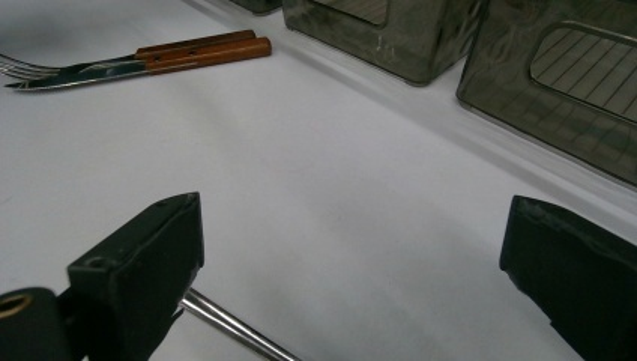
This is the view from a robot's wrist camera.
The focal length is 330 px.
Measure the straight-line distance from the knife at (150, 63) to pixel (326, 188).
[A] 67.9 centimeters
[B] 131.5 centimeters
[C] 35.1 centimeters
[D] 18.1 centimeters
[D] 18.1 centimeters

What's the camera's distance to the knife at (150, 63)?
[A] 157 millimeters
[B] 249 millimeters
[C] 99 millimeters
[B] 249 millimeters

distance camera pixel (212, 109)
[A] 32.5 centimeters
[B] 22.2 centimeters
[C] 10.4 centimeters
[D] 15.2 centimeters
[B] 22.2 centimeters

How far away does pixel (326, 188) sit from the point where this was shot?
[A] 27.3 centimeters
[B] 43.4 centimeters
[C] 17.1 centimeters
[C] 17.1 centimeters

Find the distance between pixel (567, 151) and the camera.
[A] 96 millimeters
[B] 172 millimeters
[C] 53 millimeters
[B] 172 millimeters

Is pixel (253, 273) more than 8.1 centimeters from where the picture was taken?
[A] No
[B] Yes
[B] Yes

